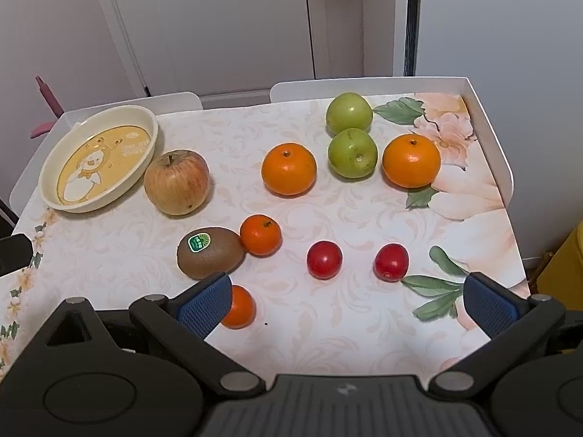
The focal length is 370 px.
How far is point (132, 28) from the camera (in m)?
1.195
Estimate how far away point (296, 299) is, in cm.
31.4
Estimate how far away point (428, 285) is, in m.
0.316
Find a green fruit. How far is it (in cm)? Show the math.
Position in the image: (352, 153)
Endpoints: (327, 154), (378, 154)
Size in pixels = 378 - 327 = 51 px
Real size ≈ 5.3 cm
Depth = focal length · real size / size in pixels = 370 · 5.3 / 51 = 38.5 cm
